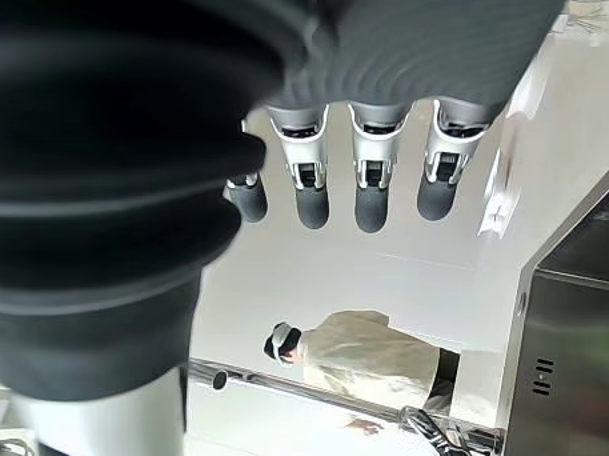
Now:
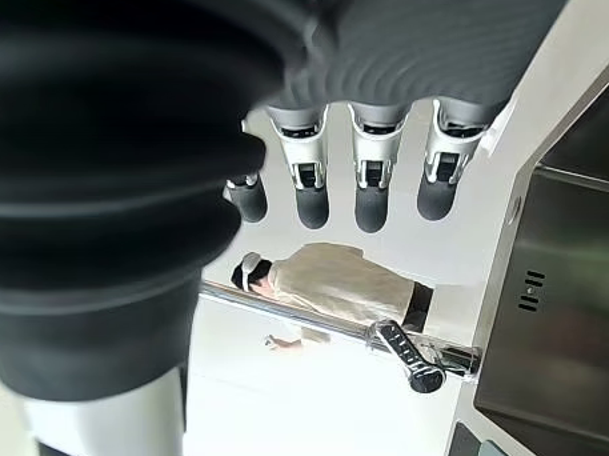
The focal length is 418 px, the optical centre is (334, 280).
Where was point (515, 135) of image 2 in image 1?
[517, 230]
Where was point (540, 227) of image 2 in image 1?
[545, 317]
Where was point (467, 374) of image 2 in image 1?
[492, 454]
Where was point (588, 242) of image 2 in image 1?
[590, 331]
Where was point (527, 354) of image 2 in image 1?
[545, 434]
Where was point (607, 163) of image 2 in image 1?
[596, 266]
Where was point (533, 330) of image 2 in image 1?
[549, 412]
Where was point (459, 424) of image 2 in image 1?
out of view
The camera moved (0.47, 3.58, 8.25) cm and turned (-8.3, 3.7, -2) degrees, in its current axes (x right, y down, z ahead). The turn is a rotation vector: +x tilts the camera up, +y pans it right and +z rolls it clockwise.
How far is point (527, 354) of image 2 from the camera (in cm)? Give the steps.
In image 1: (545, 434)
Lens distortion: small
Without the rotation = (545, 434) rotated by (8.3, -3.7, 2) degrees = (500, 371)
Disparity in x = 500 - 527 = -27 px
Pixels from centre = 500 - 334 = 166 px
Depth = (focal length * move right - pixels from centre * move ahead) / disparity = (418 * 0.47 - 166 * 8.25) / (-27) = (196.46 - 1369.5) / (-27) = -1173.04 / (-27) = 43.4 cm
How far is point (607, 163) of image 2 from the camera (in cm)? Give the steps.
In image 1: (596, 266)
Lens distortion: small
Without the rotation = (596, 266) rotated by (8.3, -3.7, 2) degrees = (564, 215)
Disparity in y = 215 - 163 = 52 px
Pixels from centre = 215 - 280 = -65 px
Depth = (focal length * move down - pixels from centre * move ahead) / disparity = (418 * 3.58 - (-65) * 8.25) / 52 = (1496.44 - (-536.25)) / 52 = 2032.69 / 52 = 39.1 cm
